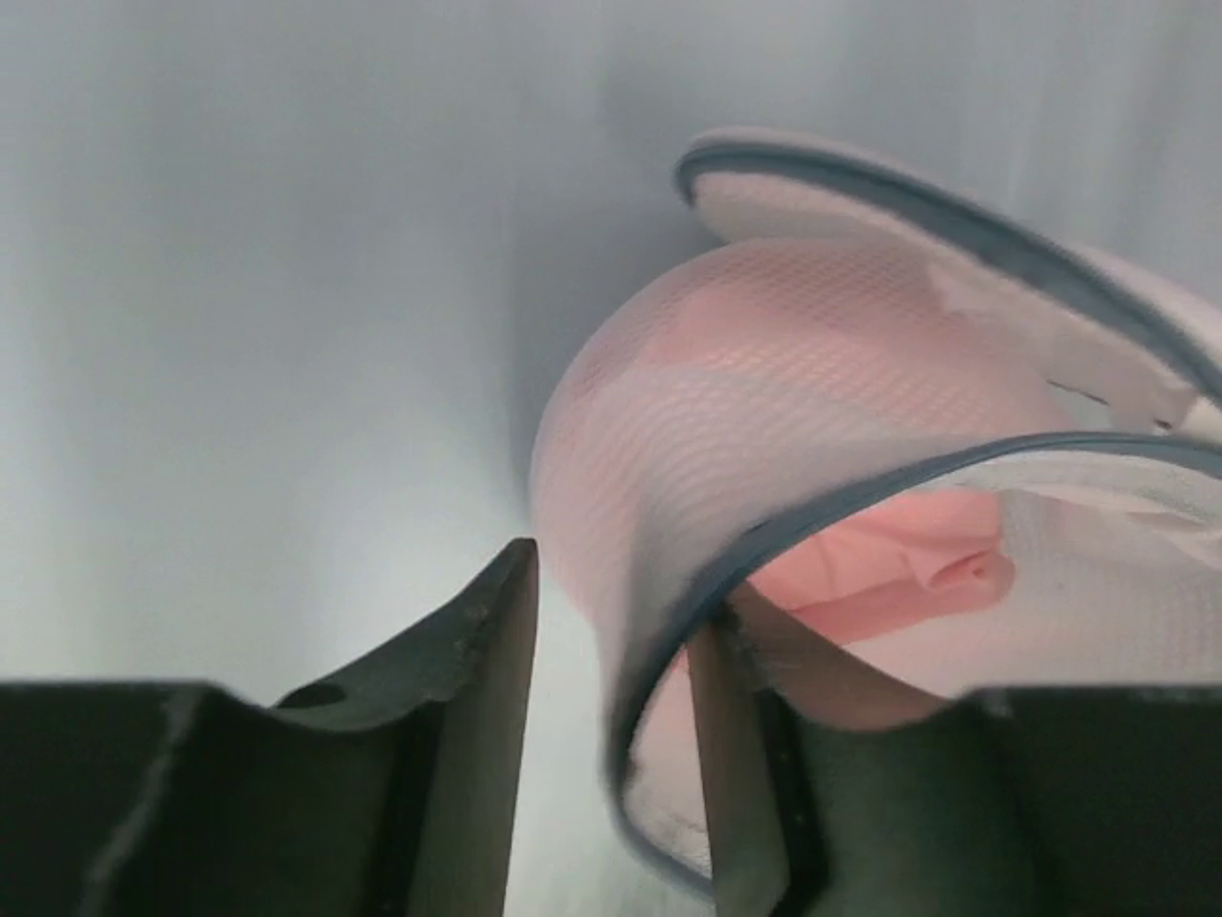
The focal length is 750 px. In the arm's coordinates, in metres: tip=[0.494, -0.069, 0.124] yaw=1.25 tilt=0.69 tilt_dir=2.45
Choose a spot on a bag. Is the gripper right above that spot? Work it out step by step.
Bag: at (764, 363)
Where the gripper would land: (575, 517)
Gap right in the picture: about 0.044 m
Gap up in the picture: about 0.033 m
Picture right, in the arm's axes = (cos(yaw), sin(yaw)) = (cos(1.25), sin(1.25)) = (0.315, 0.949)
Picture up, in the arm's axes = (-sin(yaw), cos(yaw)) = (-0.949, 0.315)
Move = gap right * picture right + gap up * picture up = 0.044 * (0.315, 0.949) + 0.033 * (-0.949, 0.315) = (-0.017, 0.052) m
Goal = tip + move = (0.494, -0.069) + (-0.017, 0.052) = (0.477, -0.017) m
Length of the move = sqrt((-0.017)^2 + 0.052^2) = 0.055 m
Lined up (within 0.02 m)? 0.055 >= 0.02, so no
